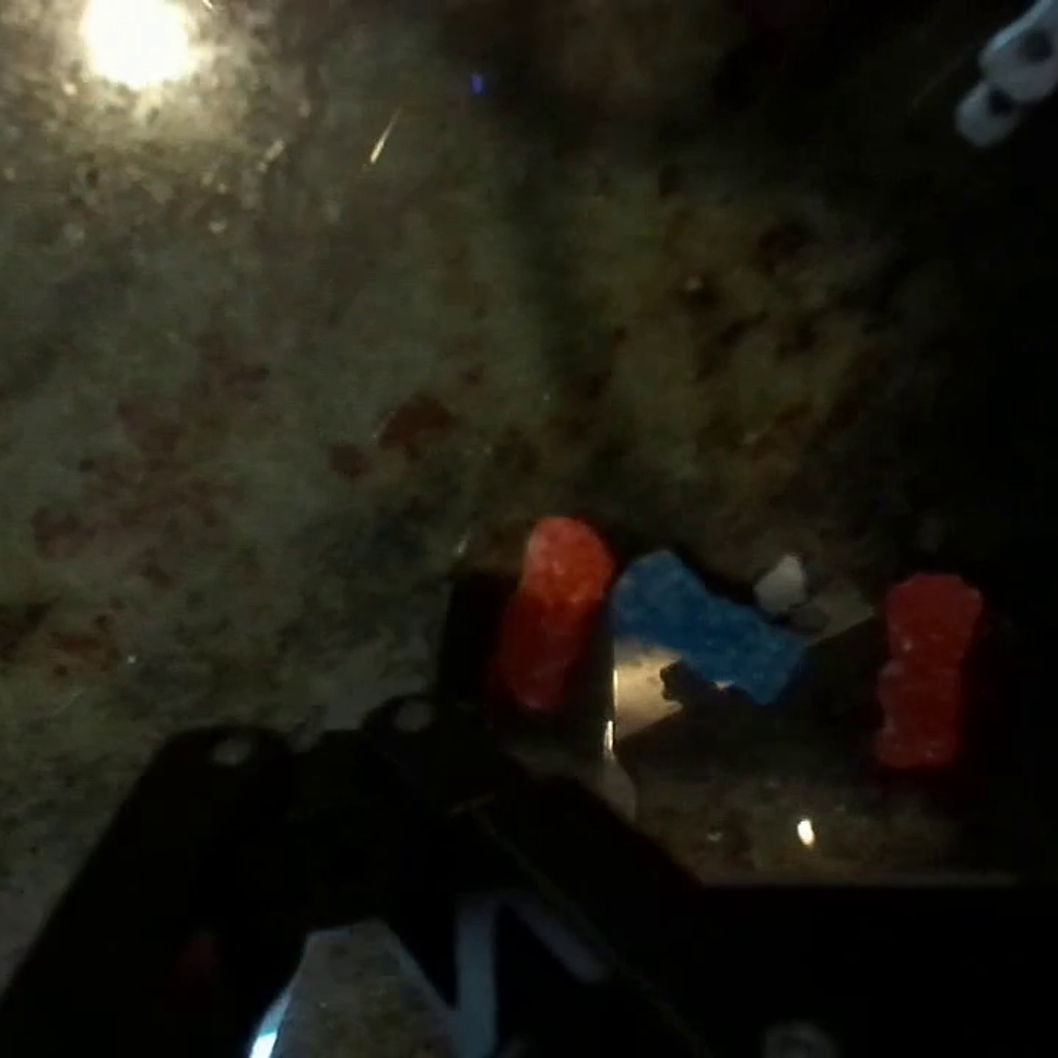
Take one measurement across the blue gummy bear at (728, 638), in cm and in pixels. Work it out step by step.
Real size ≈ 3.1 cm
Edges: (616, 582), (795, 671)
Size in the image = √((795 − 616)² + (671 − 582)²) = 200 px
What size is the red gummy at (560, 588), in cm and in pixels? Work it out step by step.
Real size ≈ 3.1 cm
Edges: (520, 704), (583, 522)
Size in the image = √((583 − 520)² + (704 − 522)²) = 193 px
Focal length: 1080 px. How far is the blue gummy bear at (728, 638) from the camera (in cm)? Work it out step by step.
Distance = focal length × real size ÷ size in the image = 1080 × 3.1 ÷ 200 = 16.7 cm
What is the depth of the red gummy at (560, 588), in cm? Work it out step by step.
Distance = focal length × real size ÷ size in the image = 1080 × 3.1 ÷ 193 = 17.3 cm
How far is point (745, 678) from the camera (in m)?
0.164
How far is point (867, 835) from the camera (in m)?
0.175
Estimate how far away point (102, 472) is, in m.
0.161
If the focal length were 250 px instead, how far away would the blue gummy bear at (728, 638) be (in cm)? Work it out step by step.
Distance = focal length × real size ÷ size in the image = 250 × 3.1 ÷ 200 = 3.9 cm
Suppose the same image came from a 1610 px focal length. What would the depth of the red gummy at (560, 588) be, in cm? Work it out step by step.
Distance = focal length × real size ÷ size in the image = 1610 × 3.1 ÷ 193 = 25.9 cm
